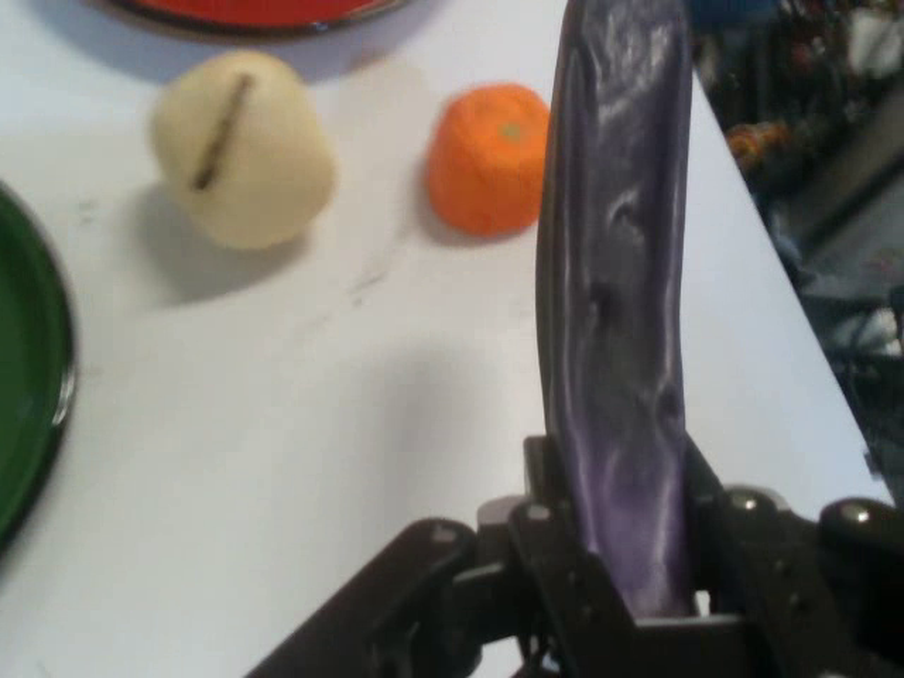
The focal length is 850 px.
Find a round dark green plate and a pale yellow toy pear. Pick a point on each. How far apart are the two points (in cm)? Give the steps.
Round dark green plate: at (33, 383), depth ≈ 33.3 cm
Pale yellow toy pear: at (243, 149), depth ≈ 31.5 cm
Gap across the image ≈ 12.2 cm
Depth gap = 33.3 − 31.5 = 1.8 cm
Distance = √(gap across the image² + depth gap²) = √(12.2² + 1.8²) = 12.3 cm
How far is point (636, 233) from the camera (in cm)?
17.2
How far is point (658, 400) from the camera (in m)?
0.165
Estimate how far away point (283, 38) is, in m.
0.421
